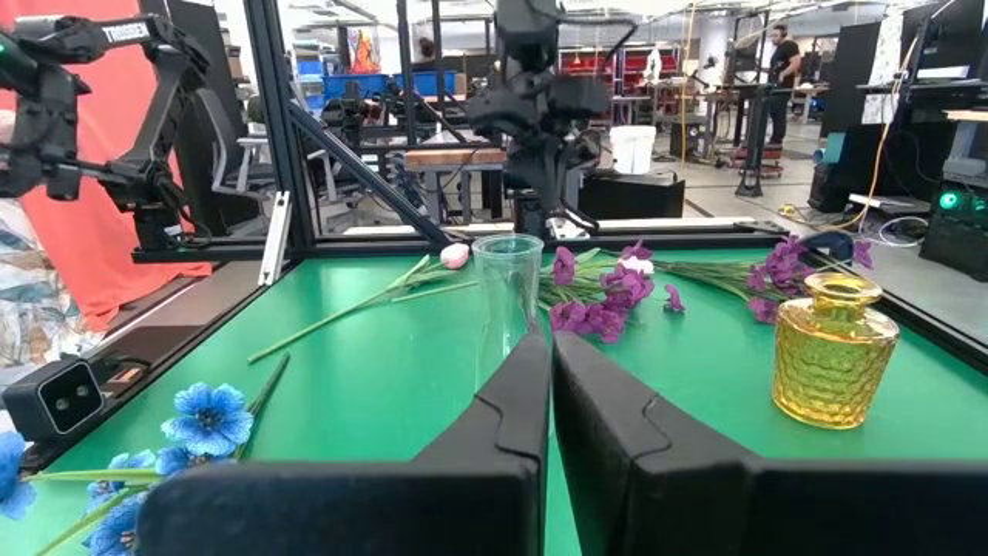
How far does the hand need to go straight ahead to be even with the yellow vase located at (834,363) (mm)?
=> 195
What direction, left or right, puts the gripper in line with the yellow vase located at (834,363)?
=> right
